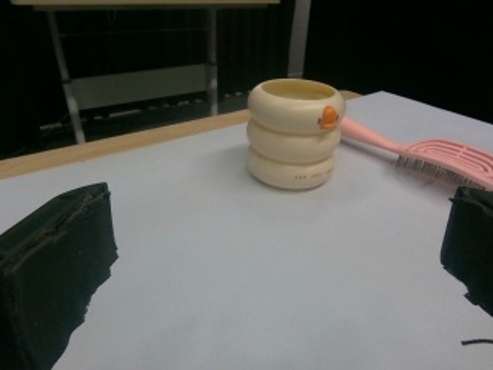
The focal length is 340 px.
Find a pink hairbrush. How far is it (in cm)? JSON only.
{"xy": [453, 162], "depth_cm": 36.0}
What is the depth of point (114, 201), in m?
0.336
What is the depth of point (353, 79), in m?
1.288
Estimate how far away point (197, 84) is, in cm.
193.2
